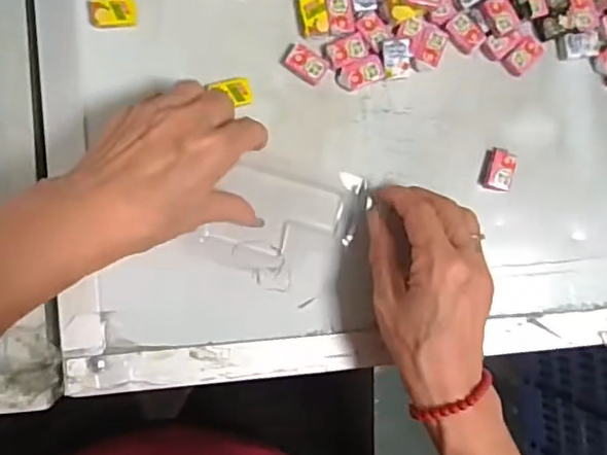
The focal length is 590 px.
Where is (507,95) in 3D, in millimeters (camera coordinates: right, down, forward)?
(141, -91, 408)

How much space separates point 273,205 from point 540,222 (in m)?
0.189

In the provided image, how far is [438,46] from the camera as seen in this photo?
397 millimetres

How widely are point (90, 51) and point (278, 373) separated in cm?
23.7

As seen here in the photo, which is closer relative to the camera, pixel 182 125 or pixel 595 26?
pixel 182 125

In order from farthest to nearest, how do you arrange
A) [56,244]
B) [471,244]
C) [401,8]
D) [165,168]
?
1. [401,8]
2. [471,244]
3. [165,168]
4. [56,244]

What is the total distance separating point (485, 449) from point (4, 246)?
0.871 feet

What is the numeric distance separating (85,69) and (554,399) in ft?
3.243

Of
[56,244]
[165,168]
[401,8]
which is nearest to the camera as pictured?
[56,244]

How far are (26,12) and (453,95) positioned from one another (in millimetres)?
283

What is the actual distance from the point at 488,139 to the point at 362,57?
10.4cm

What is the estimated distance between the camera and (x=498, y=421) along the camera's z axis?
342mm

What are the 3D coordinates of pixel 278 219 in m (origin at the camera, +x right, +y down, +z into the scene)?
(-0.017, -0.005, 0.388)

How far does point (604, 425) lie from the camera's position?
2.927 feet

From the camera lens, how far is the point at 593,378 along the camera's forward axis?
904 mm

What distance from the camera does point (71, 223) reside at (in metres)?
0.272

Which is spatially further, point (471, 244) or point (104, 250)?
point (471, 244)

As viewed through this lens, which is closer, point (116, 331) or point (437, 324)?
point (437, 324)

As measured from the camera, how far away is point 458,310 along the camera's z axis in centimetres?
32.4

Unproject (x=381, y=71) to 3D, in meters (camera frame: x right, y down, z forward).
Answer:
(0.051, -0.103, 0.392)

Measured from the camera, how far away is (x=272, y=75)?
0.387 m

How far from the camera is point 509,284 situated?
410 mm

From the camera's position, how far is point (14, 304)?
259mm
